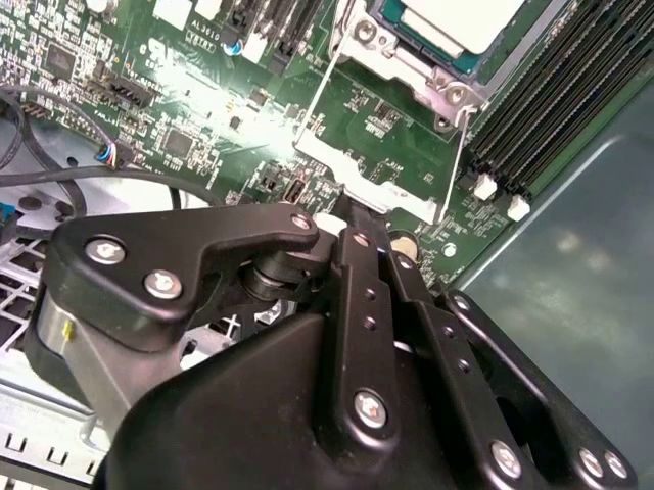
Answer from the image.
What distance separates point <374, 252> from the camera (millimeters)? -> About 119 millimeters from the camera.
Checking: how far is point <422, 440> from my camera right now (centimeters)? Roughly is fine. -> It's about 7 centimeters away.
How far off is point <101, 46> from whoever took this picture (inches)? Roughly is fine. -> 7 inches from the camera.
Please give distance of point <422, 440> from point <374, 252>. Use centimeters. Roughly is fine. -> Around 6 centimeters.
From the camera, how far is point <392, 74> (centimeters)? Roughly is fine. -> The camera is 17 centimeters from point <392, 74>.
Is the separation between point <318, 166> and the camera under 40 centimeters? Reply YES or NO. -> YES
